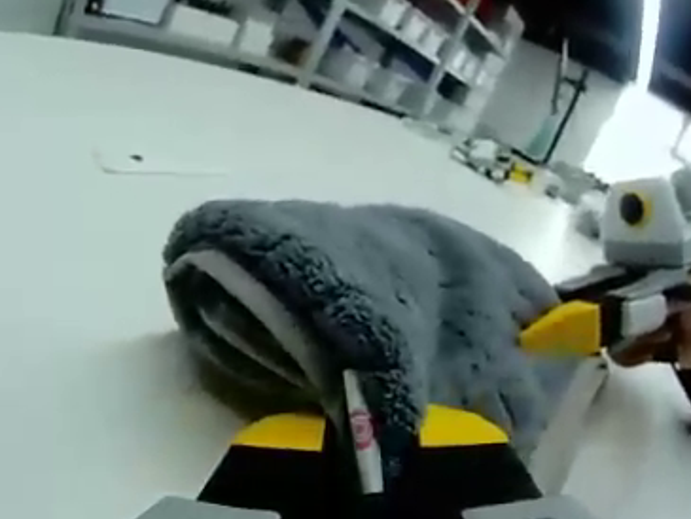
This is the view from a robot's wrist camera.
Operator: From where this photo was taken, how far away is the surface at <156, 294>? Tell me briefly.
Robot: 17.3 centimeters.
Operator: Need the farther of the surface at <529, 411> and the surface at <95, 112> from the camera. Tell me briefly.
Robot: The surface at <95, 112>.
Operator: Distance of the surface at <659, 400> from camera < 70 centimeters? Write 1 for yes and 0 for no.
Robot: 1
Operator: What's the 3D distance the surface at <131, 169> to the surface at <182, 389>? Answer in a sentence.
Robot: My estimate is 19.4 centimeters.
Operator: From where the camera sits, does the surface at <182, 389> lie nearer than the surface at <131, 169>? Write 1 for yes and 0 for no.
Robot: 1
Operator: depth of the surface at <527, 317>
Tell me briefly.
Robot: 19.9 centimeters, roughly.
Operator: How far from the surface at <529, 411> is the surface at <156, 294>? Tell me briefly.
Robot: About 17.7 centimeters apart.
